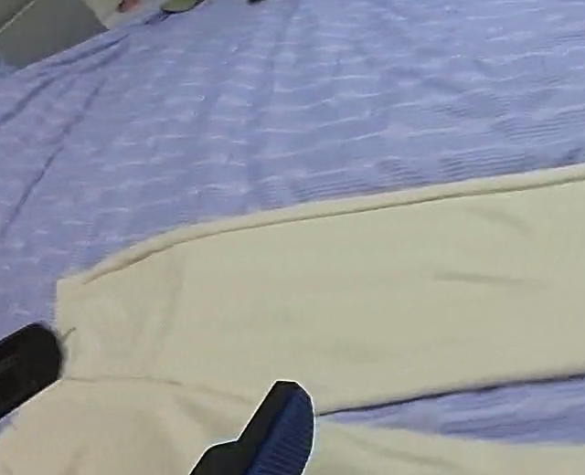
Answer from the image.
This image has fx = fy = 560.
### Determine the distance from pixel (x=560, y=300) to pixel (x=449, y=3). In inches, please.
26.0 inches.

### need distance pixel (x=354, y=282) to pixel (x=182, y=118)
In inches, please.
21.1 inches.

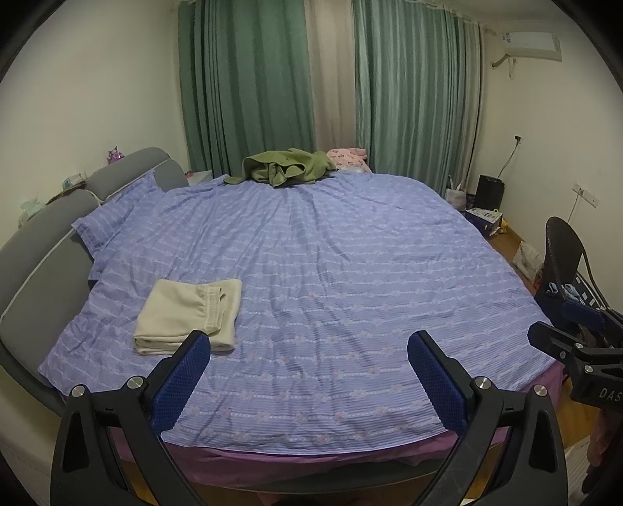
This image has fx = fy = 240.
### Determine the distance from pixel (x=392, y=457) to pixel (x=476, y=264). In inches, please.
31.7 inches.

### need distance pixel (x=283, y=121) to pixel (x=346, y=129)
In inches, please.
26.0 inches.

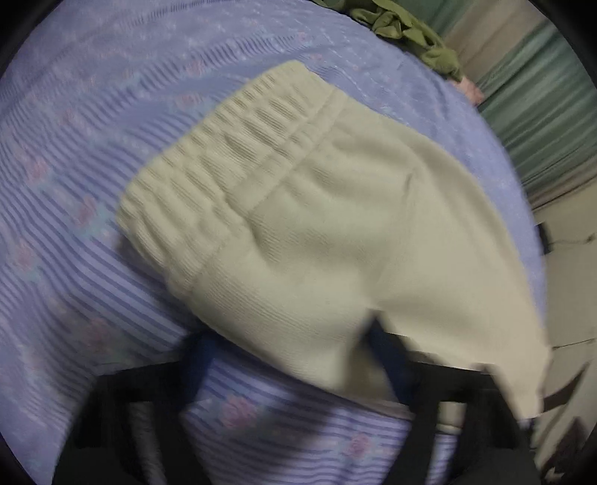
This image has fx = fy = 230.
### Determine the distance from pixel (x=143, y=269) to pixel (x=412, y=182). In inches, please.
7.0 inches.

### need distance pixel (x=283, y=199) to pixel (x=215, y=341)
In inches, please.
3.0 inches.

